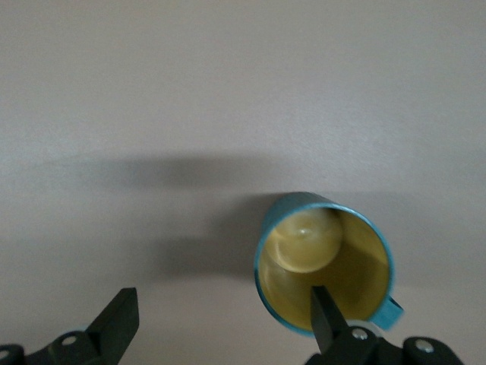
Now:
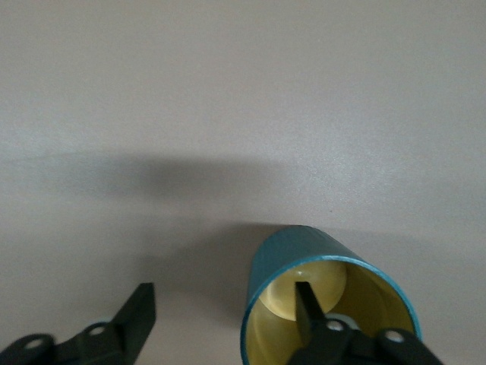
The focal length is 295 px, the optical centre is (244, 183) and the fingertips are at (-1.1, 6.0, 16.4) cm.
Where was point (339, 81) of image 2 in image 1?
[321, 64]
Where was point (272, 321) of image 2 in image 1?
[284, 274]
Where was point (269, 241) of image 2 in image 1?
[273, 208]
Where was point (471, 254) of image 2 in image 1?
[450, 203]
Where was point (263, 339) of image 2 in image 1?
[278, 290]
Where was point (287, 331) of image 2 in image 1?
[297, 280]
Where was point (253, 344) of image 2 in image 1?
[271, 296]
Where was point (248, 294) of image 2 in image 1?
[259, 254]
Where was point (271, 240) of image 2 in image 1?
[275, 207]
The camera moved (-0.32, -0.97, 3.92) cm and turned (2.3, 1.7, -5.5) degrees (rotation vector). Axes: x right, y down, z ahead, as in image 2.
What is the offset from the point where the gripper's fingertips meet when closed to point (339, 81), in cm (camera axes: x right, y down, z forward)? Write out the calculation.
Match in image 1: (321, 64)
Lens distortion: small
Corrected for the turn = (321, 64) rotated by (-2.3, -1.7, 5.5) degrees = (321, 86)
Parallax in x = 321 − 339 = -18 px
Pixels from centre = 321 − 244 = 77 px
Depth = (focal length × move right − pixels from centre × move ahead) ÷ parallax = (295 × (-0.32) − 77 × 3.92) ÷ (-18) = (-94.4 − 301.84) ÷ (-18) = -396.24 ÷ (-18) = 22.0 cm
Right of the camera = (x − centre x) × depth ÷ focal length = (339 − 244) × 22.0 ÷ 295 = 7.1 cm
Down from the camera = (y − centre y) × depth ÷ focal length = (81 − 183) × 22.0 ÷ 295 = -7.6 cm
From the fingertips = (right, down, depth) − fingertips = (7.1, -7.6, 22.0) − (-1.1, 6.0, 16.4) = (8.2, -13.6, 5.6) cm
Between the fingers? no
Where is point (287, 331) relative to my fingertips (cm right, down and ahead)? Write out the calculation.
Match in image 1: (297, 280)
Lens distortion: small
Corrected for the turn = (297, 280) rotated by (-2.3, -1.7, 5.5) degrees = (279, 297)
Parallax in y = 297 − 331 = -34 px
Pixels from centre = 297 − 183 = 114 px
Depth = (focal length × move down − pixels from centre × move ahead) ÷ parallax = (295 × (-0.97) − 114 × 3.92) ÷ (-34) = (-286.15 − 446.88) ÷ (-34) = -733.03 ÷ (-34) = 21.6 cm
Right of the camera = (x − centre x) × depth ÷ focal length = (287 − 244) × 21.6 ÷ 295 = 3.1 cm
Down from the camera = (y − centre y) × depth ÷ focal length = (331 − 183) × 21.6 ÷ 295 = 10.8 cm
From the fingertips = (right, down, depth) − fingertips = (3.1, 10.8, 21.6) − (-1.1, 6.0, 16.4) = (4.2, 4.8, 5.2) cm
Between the fingers? no
